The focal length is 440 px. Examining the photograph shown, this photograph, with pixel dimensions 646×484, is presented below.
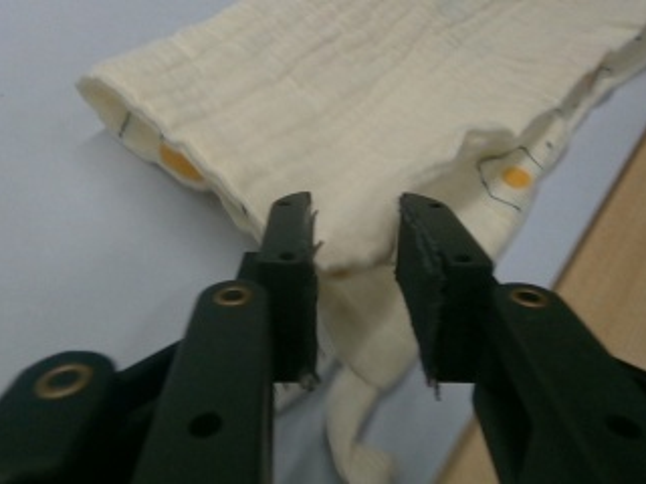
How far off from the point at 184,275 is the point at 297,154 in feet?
0.183

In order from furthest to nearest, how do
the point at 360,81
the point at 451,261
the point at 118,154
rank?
the point at 360,81 > the point at 118,154 > the point at 451,261

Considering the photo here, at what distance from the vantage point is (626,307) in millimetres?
157

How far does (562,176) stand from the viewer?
170 mm

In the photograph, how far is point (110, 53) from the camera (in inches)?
7.67

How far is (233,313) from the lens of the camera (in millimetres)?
70

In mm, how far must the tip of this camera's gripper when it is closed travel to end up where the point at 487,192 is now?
61

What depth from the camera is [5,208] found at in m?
0.145

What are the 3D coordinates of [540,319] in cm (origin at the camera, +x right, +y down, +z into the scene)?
(3.4, 1.2, 6.8)

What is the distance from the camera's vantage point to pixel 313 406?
116mm

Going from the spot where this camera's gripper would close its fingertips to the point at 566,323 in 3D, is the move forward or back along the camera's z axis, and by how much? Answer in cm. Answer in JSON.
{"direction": "back", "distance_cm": 4.5}

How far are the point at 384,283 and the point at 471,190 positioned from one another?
0.049 m

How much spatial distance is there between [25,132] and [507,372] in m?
0.182

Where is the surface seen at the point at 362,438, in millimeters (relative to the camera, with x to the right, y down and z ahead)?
(10, 51, 113)

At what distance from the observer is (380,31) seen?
0.669 feet

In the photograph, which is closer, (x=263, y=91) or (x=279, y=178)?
(x=279, y=178)

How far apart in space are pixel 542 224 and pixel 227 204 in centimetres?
11.0

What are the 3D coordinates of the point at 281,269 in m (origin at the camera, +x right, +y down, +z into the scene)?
(-0.007, 0.005, 0.078)

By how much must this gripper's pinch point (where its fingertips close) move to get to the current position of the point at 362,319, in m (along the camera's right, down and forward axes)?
(-0.001, 0.018, -0.001)

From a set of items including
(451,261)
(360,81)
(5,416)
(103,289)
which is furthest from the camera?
(360,81)

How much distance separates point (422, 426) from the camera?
4.53 inches

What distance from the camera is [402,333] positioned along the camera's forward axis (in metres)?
0.113

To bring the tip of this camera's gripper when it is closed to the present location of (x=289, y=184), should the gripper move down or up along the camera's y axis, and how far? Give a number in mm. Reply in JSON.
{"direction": "up", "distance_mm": 20}

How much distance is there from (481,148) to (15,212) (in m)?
0.158

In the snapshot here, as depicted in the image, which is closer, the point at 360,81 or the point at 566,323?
the point at 566,323

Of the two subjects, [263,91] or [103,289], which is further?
[263,91]

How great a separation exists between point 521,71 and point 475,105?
0.037m
